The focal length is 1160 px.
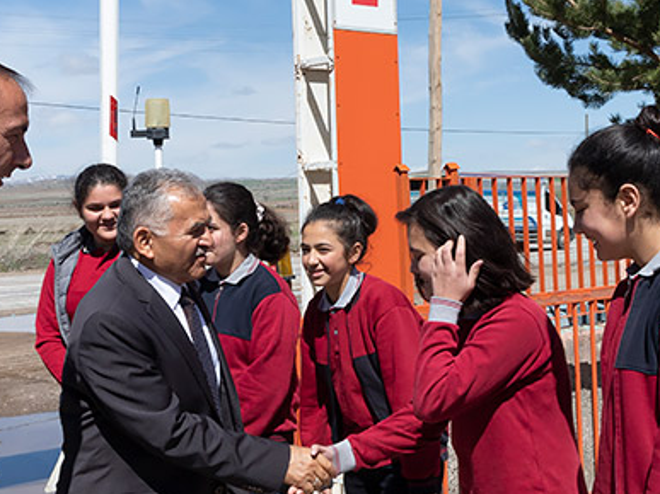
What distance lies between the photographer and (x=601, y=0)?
1016 cm

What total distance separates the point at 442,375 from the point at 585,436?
606 cm

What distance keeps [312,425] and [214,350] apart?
92 centimetres

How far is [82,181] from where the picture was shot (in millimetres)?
4832

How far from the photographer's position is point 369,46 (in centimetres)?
548

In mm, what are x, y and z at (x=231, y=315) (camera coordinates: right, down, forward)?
(-363, 257, 4236)

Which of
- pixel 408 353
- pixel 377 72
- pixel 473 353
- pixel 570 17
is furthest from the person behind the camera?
pixel 570 17

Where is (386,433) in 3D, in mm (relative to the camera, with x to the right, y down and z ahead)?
(164, 544, 3328)

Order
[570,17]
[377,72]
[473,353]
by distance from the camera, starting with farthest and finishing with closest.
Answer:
[570,17]
[377,72]
[473,353]

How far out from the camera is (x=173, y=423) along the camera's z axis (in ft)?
9.86

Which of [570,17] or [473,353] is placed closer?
[473,353]

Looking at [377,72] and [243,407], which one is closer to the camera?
[243,407]

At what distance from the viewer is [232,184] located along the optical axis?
14.3ft

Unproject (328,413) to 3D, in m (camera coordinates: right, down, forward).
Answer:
(-0.01, 0.60, 4.12)

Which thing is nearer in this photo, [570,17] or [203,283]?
[203,283]

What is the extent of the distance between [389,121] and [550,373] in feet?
8.85

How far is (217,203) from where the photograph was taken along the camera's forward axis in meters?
4.25

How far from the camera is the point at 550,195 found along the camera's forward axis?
281 inches

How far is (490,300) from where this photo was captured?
10.1 ft

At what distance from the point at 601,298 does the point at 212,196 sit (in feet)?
12.4

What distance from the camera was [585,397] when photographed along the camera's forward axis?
8.82m

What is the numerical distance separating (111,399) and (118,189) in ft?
6.42

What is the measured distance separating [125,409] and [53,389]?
10.1m
